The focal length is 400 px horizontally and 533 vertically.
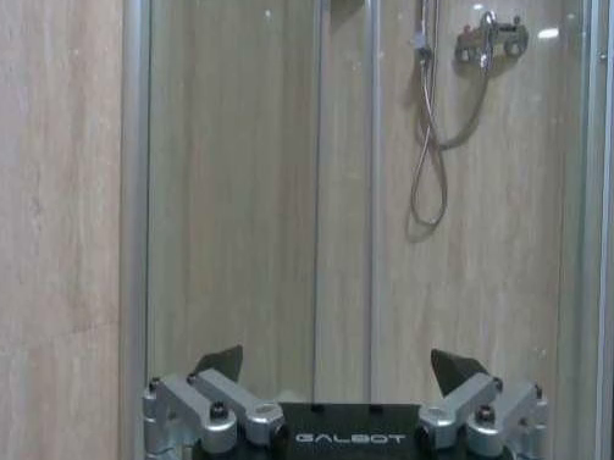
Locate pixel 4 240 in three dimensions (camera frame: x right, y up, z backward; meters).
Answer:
(-0.421, -0.011, -0.566)

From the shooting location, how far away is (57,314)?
62.7cm

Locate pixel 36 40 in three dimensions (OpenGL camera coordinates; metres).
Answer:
(-0.398, 0.209, -0.595)

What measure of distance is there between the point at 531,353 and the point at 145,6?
1.173 metres

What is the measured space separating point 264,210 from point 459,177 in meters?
0.808

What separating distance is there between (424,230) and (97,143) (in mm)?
945

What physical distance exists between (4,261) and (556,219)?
126.7 centimetres

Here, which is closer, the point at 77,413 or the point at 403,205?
the point at 77,413

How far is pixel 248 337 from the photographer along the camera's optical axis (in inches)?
25.65

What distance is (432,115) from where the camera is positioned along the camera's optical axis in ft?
4.145

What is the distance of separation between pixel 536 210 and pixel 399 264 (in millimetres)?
416

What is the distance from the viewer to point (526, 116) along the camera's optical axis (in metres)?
1.158

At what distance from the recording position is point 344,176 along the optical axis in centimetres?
59.4

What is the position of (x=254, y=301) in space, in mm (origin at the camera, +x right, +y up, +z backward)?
(-84, -86, -650)

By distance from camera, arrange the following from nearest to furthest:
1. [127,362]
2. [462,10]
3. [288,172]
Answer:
[288,172] → [127,362] → [462,10]

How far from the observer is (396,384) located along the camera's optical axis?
1293mm

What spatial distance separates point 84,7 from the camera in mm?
654

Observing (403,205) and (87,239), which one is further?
(403,205)

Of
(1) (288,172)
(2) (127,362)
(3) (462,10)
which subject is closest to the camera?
(1) (288,172)

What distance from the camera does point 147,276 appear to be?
28.51 inches

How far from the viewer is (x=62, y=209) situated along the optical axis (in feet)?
2.066

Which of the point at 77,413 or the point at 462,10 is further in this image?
the point at 462,10

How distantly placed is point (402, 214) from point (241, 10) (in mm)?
785
